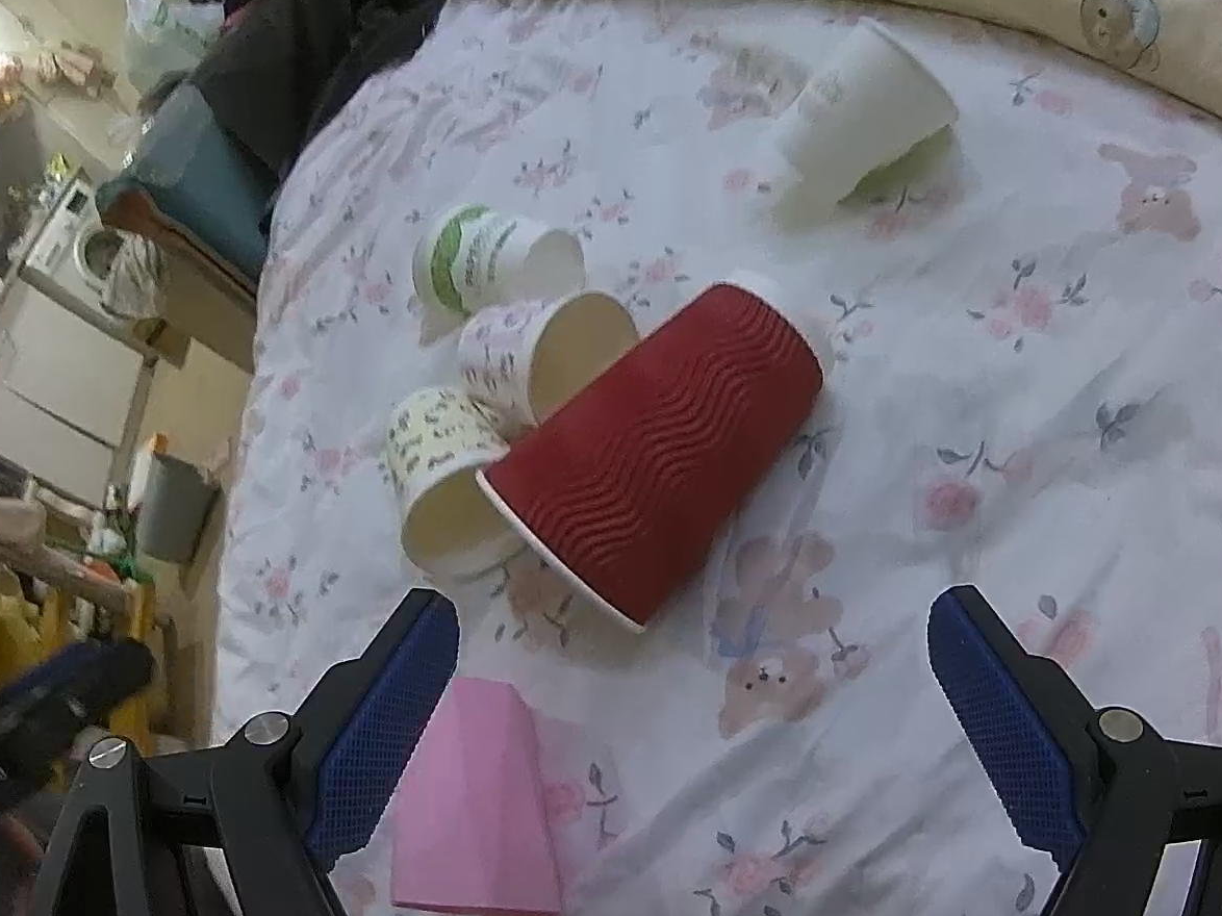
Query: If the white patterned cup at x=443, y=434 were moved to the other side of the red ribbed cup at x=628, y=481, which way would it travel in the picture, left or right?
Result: right
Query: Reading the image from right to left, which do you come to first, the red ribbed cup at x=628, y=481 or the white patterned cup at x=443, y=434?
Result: the red ribbed cup
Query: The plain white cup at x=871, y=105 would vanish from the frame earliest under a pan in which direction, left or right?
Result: left
